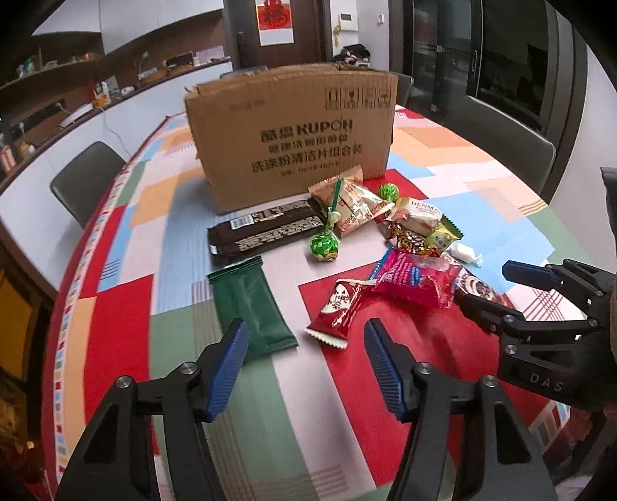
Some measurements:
**The green packet at pixel <241, 289> or the red wrapper at pixel <331, 326>, farther from camera? Reply in plain English.**
The green packet sits farther back.

**Tell me the distance from the viewpoint to the cardboard box. Answer in cm. Reply in plain English.**
Its depth is about 21.1 cm.

**What size is the dark chocolate bar at pixel <243, 237> along its longest edge? Answer in cm. Reply in plain English.**
I'd guess 11.9 cm.

